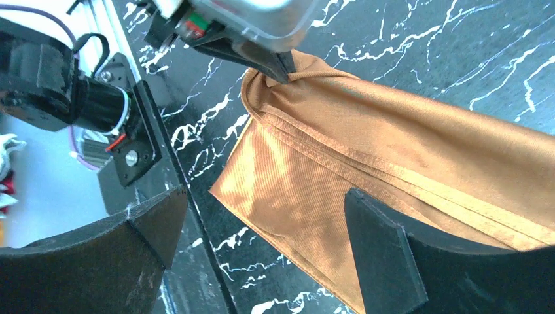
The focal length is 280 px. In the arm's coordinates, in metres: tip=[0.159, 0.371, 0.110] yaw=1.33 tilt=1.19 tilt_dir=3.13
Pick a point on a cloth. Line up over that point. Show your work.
Cloth: pixel (341, 133)
Where the gripper would land: (323, 206)
Offset right in the image ≈ 0.019 m
Offset up in the image ≈ 0.058 m
Image right, in the arm's axes = (cos(yaw), sin(yaw)) = (cos(1.33), sin(1.33)) = (0.238, 0.971)
Image up, in the arm's axes = (-sin(yaw), cos(yaw)) = (-0.971, 0.238)
Move = offset right · image right + offset up · image up = 0.019 · (0.238, 0.971) + 0.058 · (-0.971, 0.238) = (-0.052, 0.032) m
New position = tip + move = (0.159, 0.371) + (-0.052, 0.032) = (0.107, 0.403) m
Length of the move = √((-0.052)² + 0.032²) = 0.061 m
Already lined up (within 0.02 m)? 0.061 ≥ 0.02, so no
